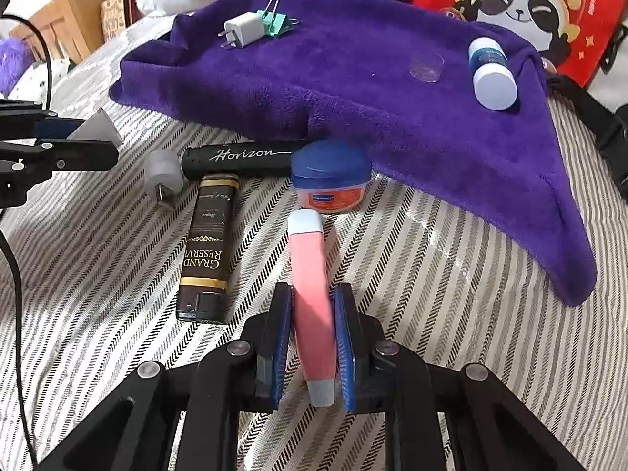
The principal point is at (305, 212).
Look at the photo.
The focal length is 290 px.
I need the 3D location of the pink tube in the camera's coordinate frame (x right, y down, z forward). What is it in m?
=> [0.000, 0.036, 0.109]
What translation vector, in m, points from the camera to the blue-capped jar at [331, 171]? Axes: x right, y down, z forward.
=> [0.008, -0.019, 0.120]
